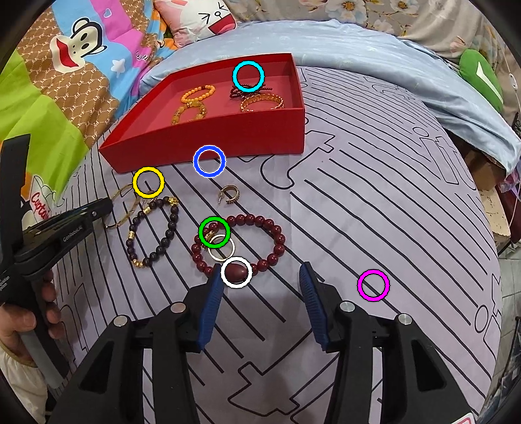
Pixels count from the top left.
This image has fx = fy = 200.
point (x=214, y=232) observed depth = 16 cm
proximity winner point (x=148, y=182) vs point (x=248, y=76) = point (x=148, y=182)
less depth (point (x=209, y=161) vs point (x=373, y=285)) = point (x=373, y=285)
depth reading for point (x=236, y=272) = 13 cm
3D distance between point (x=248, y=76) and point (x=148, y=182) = 27 cm
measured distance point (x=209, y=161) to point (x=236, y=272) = 12 cm
